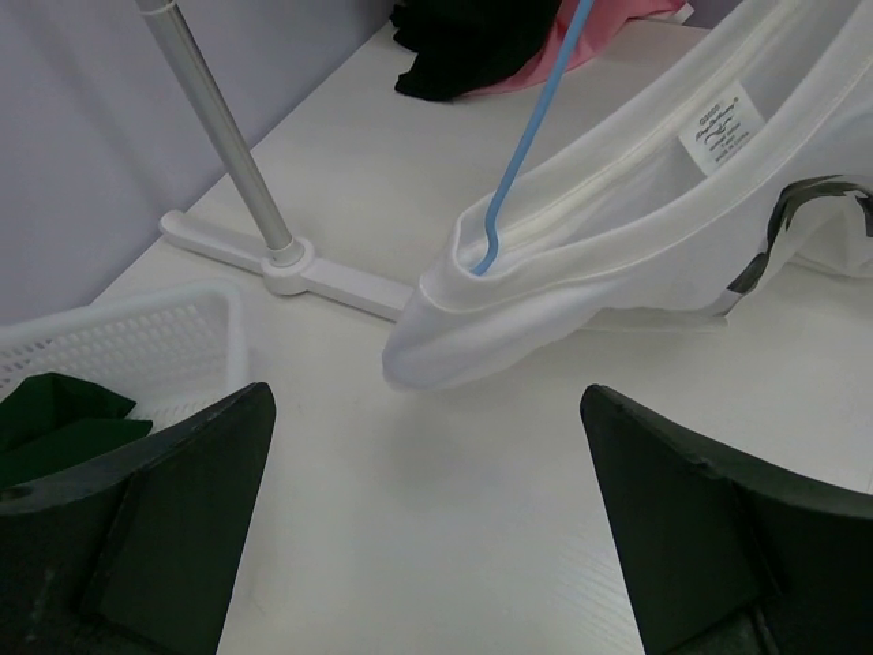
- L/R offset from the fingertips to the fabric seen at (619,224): Right by 8 cm
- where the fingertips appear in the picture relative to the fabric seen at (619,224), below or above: Below
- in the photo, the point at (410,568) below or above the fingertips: Below
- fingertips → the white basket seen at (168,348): 38 cm
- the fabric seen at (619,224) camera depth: 22 cm
